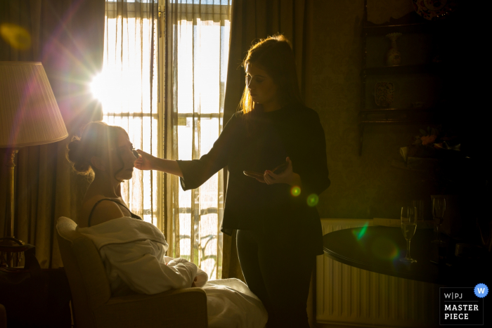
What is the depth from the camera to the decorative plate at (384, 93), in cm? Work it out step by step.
Edges: (384, 81), (384, 107)
Actual span across the line of sight ≈ 18.0 cm
Span in the image = 107 − 81 = 26 px
Focal length ≈ 340 px
Depth = focal length × actual span ÷ span in the image = 340 × 18.0 ÷ 26 = 235.4 cm
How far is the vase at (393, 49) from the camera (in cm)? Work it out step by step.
Edges: (393, 32), (393, 66)
Actual span across the line of sight ≈ 22.9 cm
Span in the image = 66 − 32 = 34 px
Depth = focal length × actual span ÷ span in the image = 340 × 22.9 ÷ 34 = 229.0 cm
